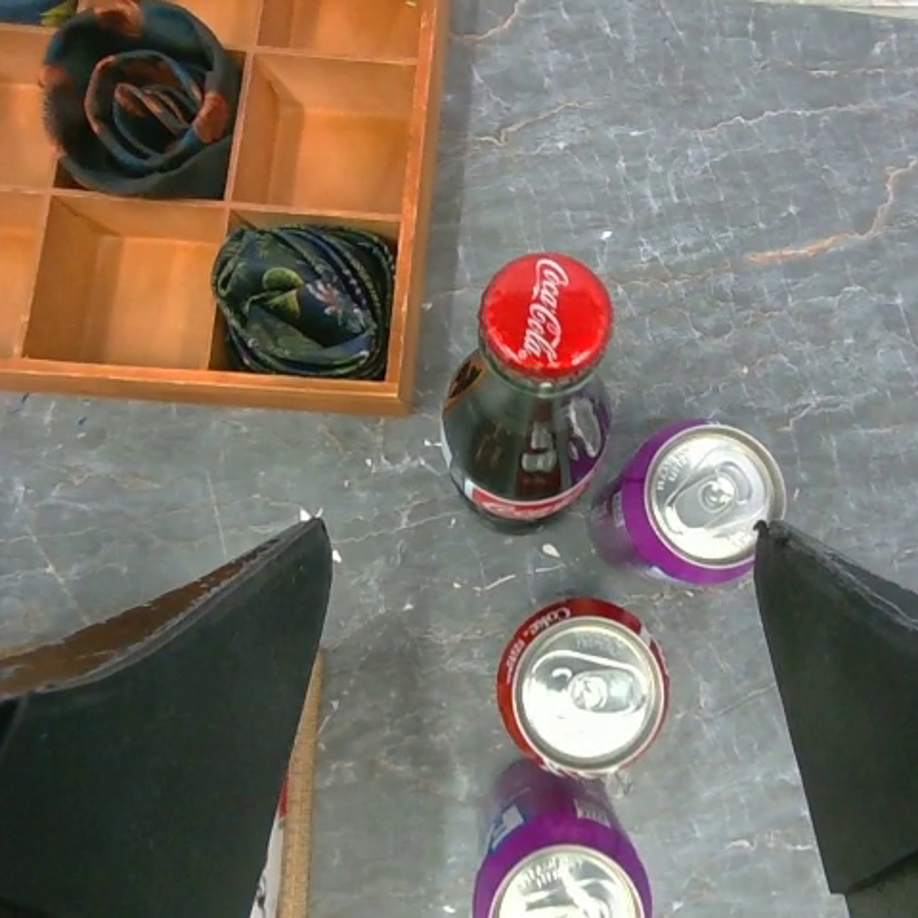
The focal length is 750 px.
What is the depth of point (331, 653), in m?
0.371
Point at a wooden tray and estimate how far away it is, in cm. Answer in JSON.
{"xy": [167, 211], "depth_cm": 35.8}
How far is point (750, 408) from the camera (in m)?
0.404
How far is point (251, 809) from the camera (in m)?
0.110
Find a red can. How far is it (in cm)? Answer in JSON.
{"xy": [582, 685], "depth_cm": 26.5}
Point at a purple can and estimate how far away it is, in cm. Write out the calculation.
Location: (702, 502)
Edge pixels: (654, 567), (742, 432)
Span in pixels = √((742 - 654)² + (567 - 432)²) = 161 px
True span ≈ 6.1 cm
Distance = focal length · true span / span in pixels = 750 · 6.1 / 161 = 28.4 cm
